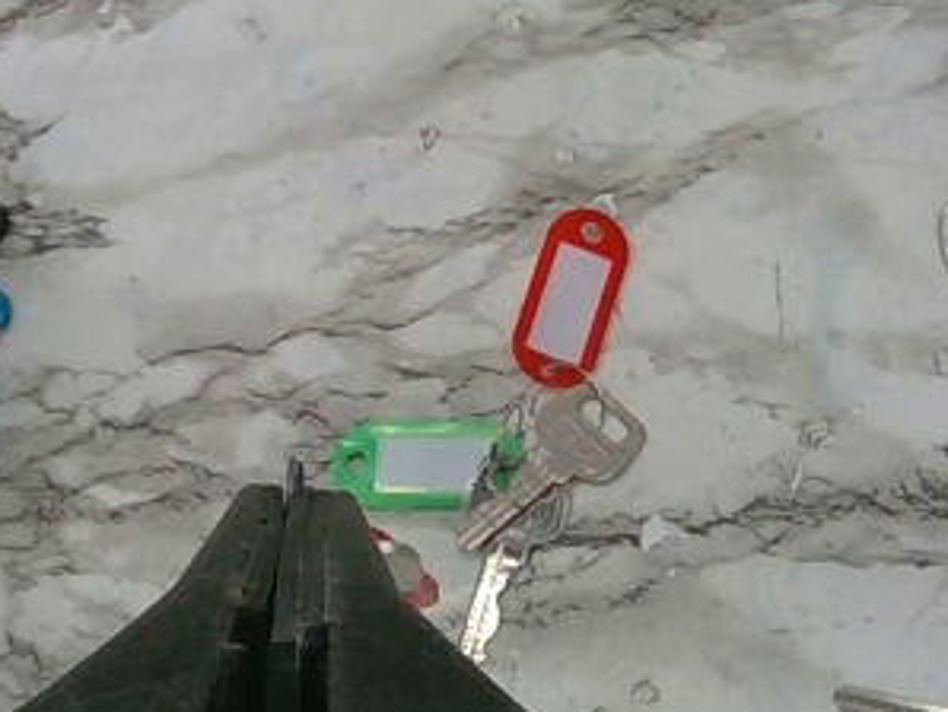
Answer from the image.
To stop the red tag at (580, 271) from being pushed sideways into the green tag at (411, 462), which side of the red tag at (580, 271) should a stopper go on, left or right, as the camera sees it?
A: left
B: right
A
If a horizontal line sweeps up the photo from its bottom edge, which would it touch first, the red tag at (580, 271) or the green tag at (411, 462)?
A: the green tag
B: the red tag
A
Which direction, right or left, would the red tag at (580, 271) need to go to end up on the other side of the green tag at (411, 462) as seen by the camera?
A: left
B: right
A
